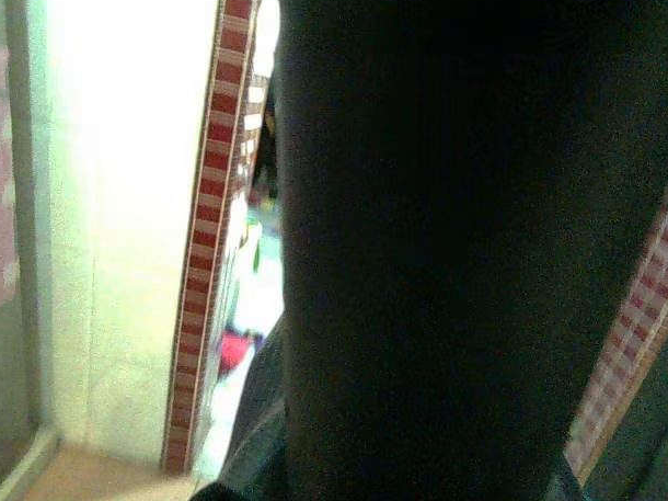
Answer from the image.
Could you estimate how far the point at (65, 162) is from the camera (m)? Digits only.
0.794
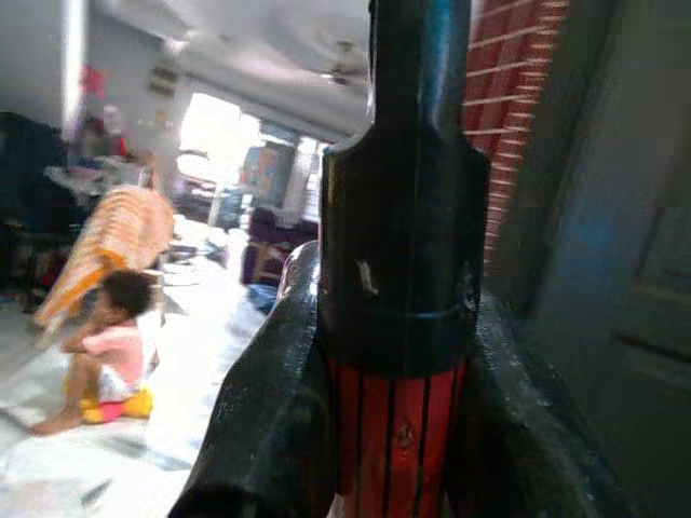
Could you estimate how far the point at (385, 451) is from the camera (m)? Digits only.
0.063
